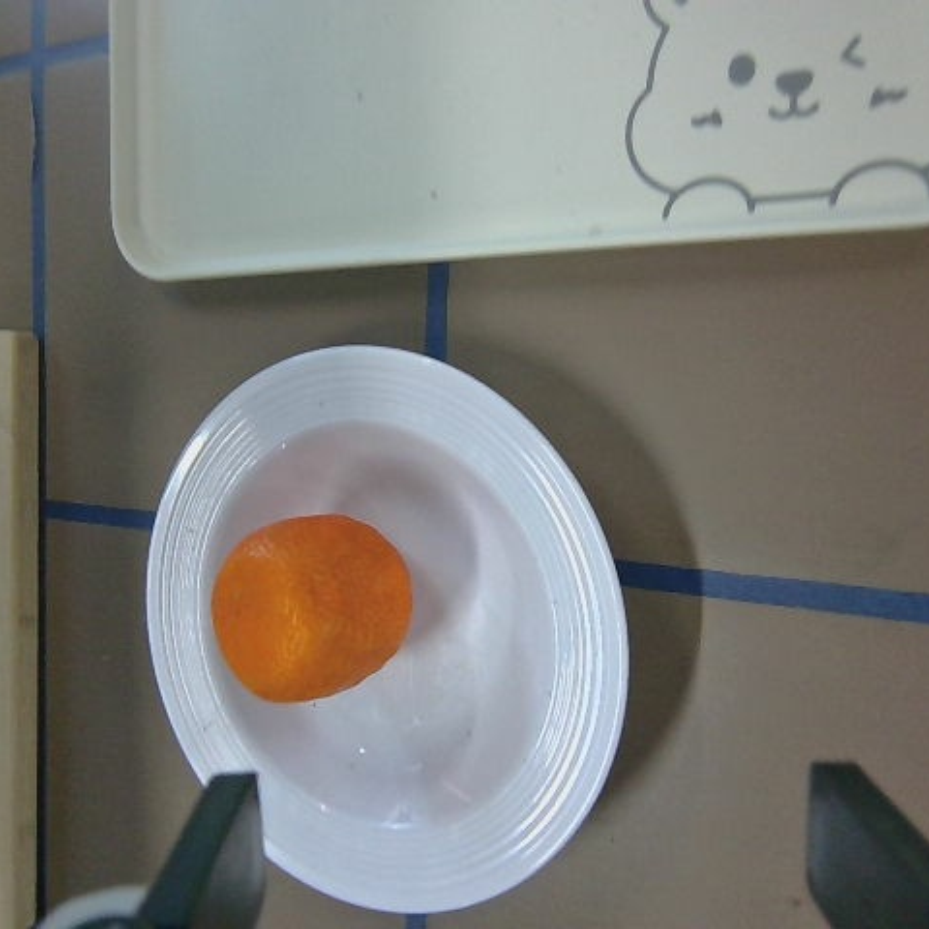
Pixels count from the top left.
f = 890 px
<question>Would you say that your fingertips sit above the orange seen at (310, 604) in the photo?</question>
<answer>No</answer>
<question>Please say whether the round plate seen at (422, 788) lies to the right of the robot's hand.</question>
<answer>No</answer>
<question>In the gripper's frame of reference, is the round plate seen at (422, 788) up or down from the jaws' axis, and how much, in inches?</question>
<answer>Down 3.7 inches</answer>
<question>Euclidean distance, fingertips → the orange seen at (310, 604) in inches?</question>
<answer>7.0 inches</answer>
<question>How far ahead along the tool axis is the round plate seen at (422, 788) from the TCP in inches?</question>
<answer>8.0 inches</answer>
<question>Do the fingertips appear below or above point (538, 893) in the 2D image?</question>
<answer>Above</answer>
